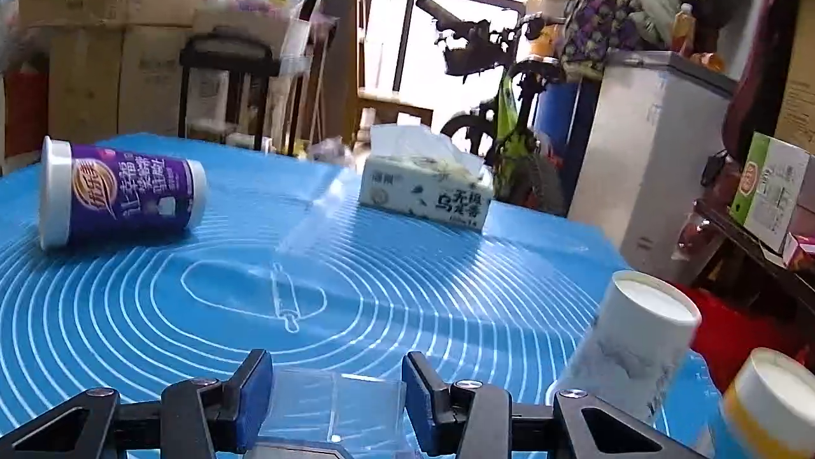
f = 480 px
1. Give an estimate of the distance between the white paper cup seen at (635, 343) and the tissue box seen at (426, 189). Answer in a sentence.
In the real scene, the white paper cup seen at (635, 343) and the tissue box seen at (426, 189) are separated by 31.2 cm, point to point.
2. Grasp planning: width of the tissue box seen at (426, 189)? Answer in a sentence.
Width-wise, the tissue box seen at (426, 189) comes in at 6.2 cm.
3. Which is more close to camera, the white paper cup seen at (635, 343) or the purple cup seen at (93, 191)? Answer in a sentence.
Of the white paper cup seen at (635, 343) and the purple cup seen at (93, 191), the lower depth value goes to the white paper cup.
4. The tissue box seen at (426, 189), length end to end? Answer in a sentence.
End to end, the tissue box seen at (426, 189) spans about 13.5 cm.
